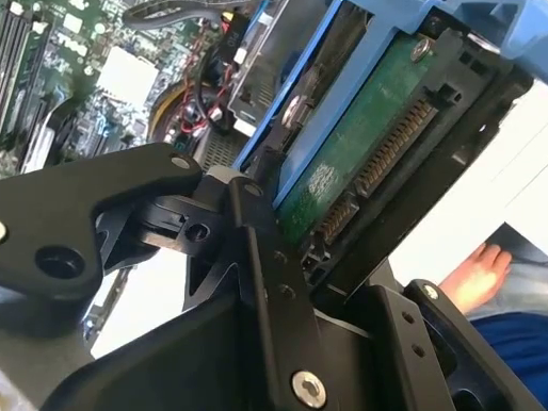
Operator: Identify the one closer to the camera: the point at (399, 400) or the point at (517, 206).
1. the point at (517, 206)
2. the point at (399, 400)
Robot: 2. the point at (399, 400)
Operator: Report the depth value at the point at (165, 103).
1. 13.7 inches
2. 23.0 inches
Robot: 1. 13.7 inches
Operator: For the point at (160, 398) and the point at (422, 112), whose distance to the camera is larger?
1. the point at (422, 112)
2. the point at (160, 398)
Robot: 1. the point at (422, 112)
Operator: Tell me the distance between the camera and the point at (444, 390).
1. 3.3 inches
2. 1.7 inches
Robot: 1. 3.3 inches
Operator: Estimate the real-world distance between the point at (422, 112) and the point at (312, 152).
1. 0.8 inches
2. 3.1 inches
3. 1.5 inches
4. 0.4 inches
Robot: 3. 1.5 inches
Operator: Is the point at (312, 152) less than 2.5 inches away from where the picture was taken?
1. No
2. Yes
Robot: 1. No
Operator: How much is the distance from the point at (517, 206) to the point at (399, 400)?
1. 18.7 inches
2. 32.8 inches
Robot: 1. 18.7 inches
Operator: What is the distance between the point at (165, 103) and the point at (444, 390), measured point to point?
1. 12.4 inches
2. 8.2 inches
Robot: 1. 12.4 inches
